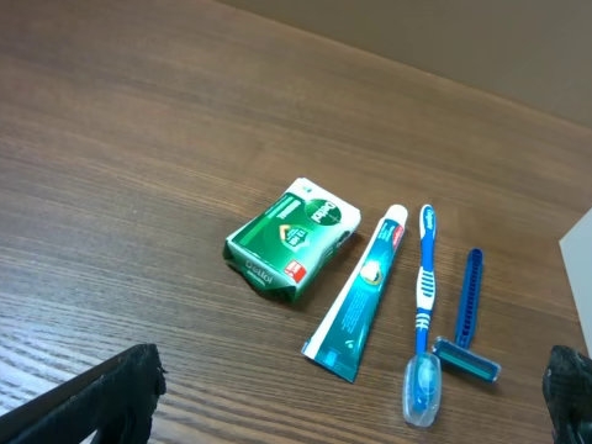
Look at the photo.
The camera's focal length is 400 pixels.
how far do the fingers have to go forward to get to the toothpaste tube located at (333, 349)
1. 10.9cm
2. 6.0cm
1
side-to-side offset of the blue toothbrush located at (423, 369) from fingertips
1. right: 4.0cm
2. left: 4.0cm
1
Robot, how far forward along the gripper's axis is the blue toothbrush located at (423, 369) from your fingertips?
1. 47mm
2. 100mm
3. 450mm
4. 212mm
2
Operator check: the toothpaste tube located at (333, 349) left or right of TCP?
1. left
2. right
1
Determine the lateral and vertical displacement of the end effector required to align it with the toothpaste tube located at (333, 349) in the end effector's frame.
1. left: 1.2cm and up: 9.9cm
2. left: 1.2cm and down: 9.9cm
2
